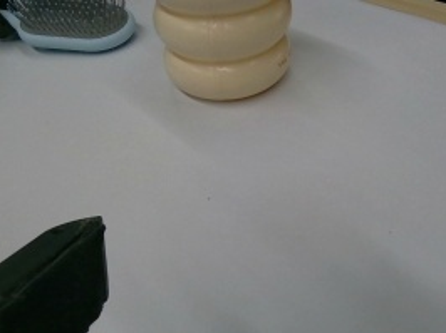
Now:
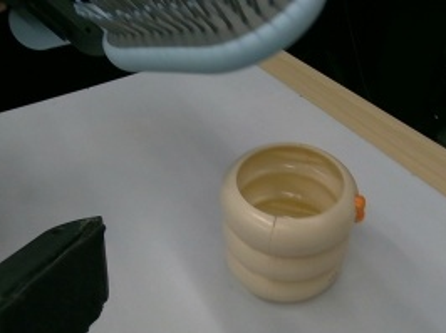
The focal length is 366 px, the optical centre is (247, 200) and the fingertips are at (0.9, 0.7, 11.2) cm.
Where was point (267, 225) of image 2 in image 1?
out of view
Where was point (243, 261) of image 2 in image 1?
[180, 51]
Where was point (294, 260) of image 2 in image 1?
[237, 17]
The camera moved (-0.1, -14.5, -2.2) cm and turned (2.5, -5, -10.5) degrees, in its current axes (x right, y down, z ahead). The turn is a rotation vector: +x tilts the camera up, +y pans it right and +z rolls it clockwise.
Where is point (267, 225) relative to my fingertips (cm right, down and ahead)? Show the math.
Same point in image 1: out of view, so can't triangulate
Estimated depth ≈ 23.8 cm
Right of the camera = (x - centre x) × depth / focal length = (267 - 247) × 23.8 / 366 = 1.3 cm
Down from the camera = (y - centre y) × depth / focal length = (225 - 200) × 23.8 / 366 = 1.6 cm
From the fingertips = (right, down, depth) - fingertips = (1.3, 1.6, 23.8) - (0.9, 0.7, 11.2) = (0.4, 0.9, 12.6) cm
Between the fingers? no
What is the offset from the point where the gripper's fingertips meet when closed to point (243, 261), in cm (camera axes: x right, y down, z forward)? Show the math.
Same point in image 1: (180, 51)
Lens distortion: small
Corrected for the turn = (180, 51) rotated by (-2.5, 5, 10.5) degrees = (239, 64)
Disparity in y = 64 - 261 = -197 px
Pixels from centre = 64 - 200 = -136 px
Depth = (focal length × move down - pixels from centre × move ahead) / disparity = (366 × (-14.5) - (-136) × (-2.2)) / (-197) = (-5307 - 299.2) / (-197) = -5606.2 / (-197) = 28.5 cm
Right of the camera = (x - centre x) × depth / focal length = (243 - 247) × 28.5 / 366 = -0.3 cm
Down from the camera = (y - centre y) × depth / focal length = (261 - 200) × 28.5 / 366 = 4.8 cm
From the fingertips = (right, down, depth) - fingertips = (-0.3, 4.8, 28.5) - (0.9, 0.7, 11.2) = (-1.2, 4.1, 17.3) cm
Between the fingers? no
